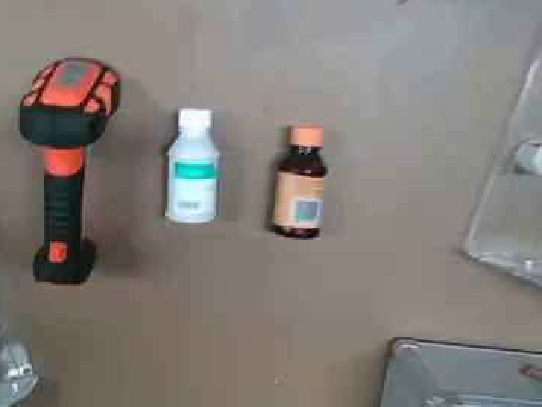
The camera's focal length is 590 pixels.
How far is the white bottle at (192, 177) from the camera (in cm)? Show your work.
Actual size ≈ 9.8 cm
Endpoints: (190, 223), (196, 110)
Size in pixels = √((196 - 190)² + (223 - 110)²) = 113 px
Depth = focal length · actual size / size in pixels = 590 · 9.8 / 113 = 51.2 cm
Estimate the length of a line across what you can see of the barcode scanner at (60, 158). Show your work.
Actual size ≈ 19.8 cm
Endpoints: (42, 282), (76, 58)
Size in pixels = √((76 - 42)² + (282 - 58)²) = 227 px
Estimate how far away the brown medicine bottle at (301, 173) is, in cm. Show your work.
Actual size ≈ 9.9 cm
Endpoints: (294, 238), (307, 126)
Size in pixels = √((307 - 294)² + (238 - 126)²) = 113 px
Depth = focal length · actual size / size in pixels = 590 · 9.9 / 113 = 51.7 cm
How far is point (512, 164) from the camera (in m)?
0.545
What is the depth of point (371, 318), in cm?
59.4
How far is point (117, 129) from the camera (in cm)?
54.9
